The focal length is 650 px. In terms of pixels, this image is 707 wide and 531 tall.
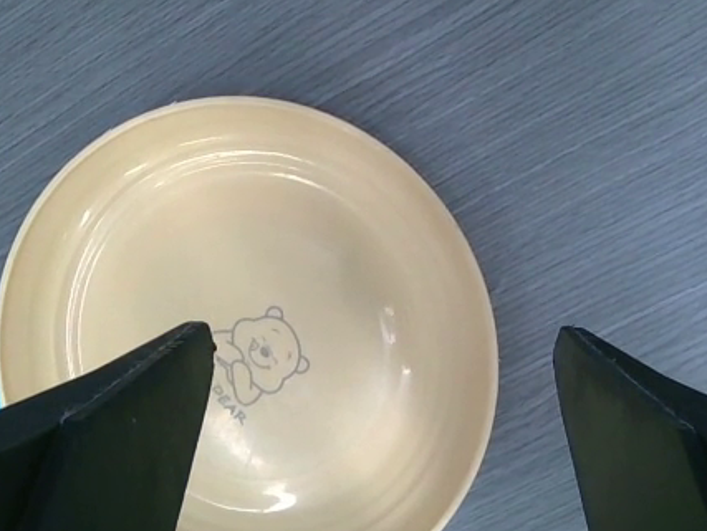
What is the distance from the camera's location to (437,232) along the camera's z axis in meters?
0.23

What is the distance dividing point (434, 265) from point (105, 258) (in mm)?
135

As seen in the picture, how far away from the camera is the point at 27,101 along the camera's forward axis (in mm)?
283

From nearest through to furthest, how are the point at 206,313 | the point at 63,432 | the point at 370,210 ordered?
the point at 63,432
the point at 370,210
the point at 206,313

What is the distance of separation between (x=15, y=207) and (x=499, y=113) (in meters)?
0.21

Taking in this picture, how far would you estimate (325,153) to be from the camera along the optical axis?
0.24 m

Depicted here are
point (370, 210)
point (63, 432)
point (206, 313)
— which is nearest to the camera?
point (63, 432)

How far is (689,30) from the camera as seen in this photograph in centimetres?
23.1

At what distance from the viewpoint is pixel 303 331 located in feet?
0.86

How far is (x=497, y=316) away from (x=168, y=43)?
0.570 ft

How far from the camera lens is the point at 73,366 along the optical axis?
27.6cm

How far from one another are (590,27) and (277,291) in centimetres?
15.8

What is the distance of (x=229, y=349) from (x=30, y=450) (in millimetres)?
190

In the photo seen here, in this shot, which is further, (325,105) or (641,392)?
(325,105)

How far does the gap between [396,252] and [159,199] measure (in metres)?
0.10

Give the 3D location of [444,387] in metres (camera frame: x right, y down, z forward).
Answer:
(0.035, 0.047, 0.246)

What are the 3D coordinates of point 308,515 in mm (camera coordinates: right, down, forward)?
(-18, 102, 267)

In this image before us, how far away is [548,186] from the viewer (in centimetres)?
24.5

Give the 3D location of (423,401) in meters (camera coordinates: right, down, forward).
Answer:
(0.027, 0.053, 0.252)

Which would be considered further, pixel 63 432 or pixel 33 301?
pixel 33 301

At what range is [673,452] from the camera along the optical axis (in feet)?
0.28

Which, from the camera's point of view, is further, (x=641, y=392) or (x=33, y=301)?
(x=33, y=301)

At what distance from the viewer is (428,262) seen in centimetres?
24.3
